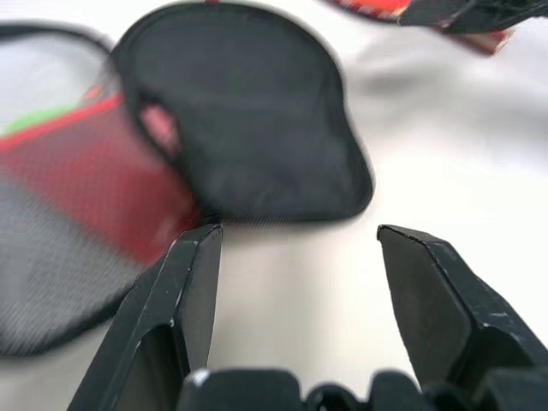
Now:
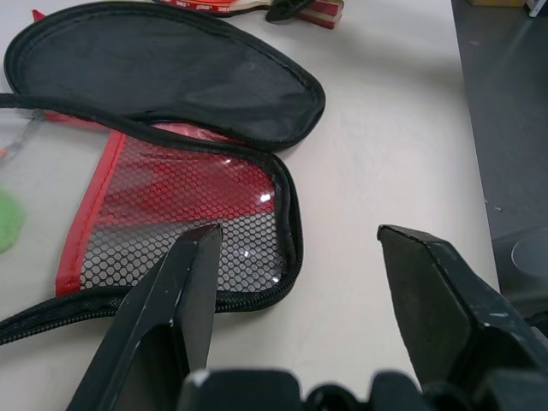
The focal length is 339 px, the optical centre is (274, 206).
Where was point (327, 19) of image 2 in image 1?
[490, 44]
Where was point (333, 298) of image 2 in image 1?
hidden
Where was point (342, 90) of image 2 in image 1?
[488, 115]
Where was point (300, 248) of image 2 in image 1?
hidden
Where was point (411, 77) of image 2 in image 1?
out of view
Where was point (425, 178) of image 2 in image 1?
out of view
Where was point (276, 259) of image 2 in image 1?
hidden
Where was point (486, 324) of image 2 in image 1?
on the gripper
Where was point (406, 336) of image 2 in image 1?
on the gripper
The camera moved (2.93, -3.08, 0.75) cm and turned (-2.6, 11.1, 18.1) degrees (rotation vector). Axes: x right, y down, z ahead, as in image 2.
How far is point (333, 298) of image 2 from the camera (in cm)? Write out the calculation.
Match in image 1: hidden, so can't triangulate
Estimated depth ≈ 17.0 cm
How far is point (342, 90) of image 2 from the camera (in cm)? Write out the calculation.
Match in image 1: (488, 115)
Lens distortion: small
With the camera's turn undone = (488, 115) rotated by (2.6, -11.1, -18.1) degrees = (372, 59)
Shift in y = 59 - 90 = -31 px
Pixels from centre = 59 - 206 = -147 px
Depth = (focal length · move down - pixels from centre · move ahead) / shift = (339 · (-3.08) - (-147) · 0.75) / (-31) = (-1044.12 - (-110.25)) / (-31) = -933.87 / (-31) = 30.1 cm
